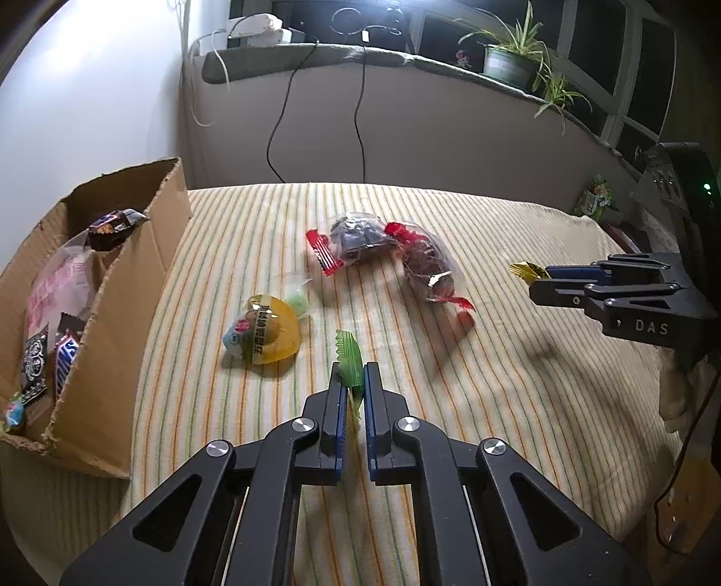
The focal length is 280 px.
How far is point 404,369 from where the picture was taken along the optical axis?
0.505 ft

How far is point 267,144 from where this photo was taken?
491 millimetres

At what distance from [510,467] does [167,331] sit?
187 millimetres

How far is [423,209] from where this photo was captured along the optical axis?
280 millimetres

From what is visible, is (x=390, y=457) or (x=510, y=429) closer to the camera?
(x=390, y=457)

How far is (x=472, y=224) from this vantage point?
27.5 centimetres

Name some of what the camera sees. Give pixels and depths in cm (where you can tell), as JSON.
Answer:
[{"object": "yellow jelly cup", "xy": [266, 331], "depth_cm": 14.5}, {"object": "small green snack packet", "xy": [349, 360], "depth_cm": 11.3}, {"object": "small green sweet", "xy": [297, 299], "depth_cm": 16.9}, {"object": "open cardboard box", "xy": [112, 315]}]

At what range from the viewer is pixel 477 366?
0.522 feet

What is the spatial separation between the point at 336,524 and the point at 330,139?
605mm

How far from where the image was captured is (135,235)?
0.393 ft

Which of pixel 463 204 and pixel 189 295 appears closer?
pixel 189 295

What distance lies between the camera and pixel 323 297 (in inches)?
7.26

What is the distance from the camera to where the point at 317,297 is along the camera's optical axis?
0.603 feet

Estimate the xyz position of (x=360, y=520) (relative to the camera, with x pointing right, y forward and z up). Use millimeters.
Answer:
(3, 95, -98)

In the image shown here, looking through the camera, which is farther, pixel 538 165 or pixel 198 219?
pixel 538 165

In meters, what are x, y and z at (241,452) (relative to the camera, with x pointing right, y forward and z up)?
(-0.033, 0.067, -0.044)

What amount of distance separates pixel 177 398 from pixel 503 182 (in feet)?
2.641

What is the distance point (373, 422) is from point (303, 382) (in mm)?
71
